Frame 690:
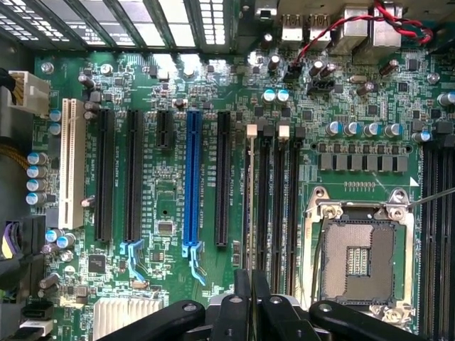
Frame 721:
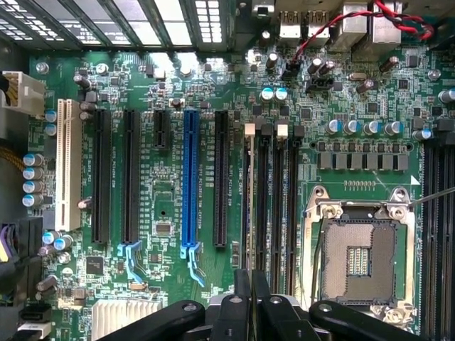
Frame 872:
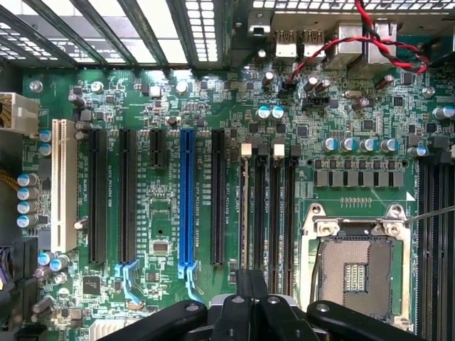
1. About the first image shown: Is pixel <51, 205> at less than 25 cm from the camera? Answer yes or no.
yes
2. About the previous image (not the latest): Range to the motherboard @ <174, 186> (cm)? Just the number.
19.4
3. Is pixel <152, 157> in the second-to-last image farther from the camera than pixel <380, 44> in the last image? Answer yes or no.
yes
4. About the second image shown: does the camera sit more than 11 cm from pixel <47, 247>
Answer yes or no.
yes
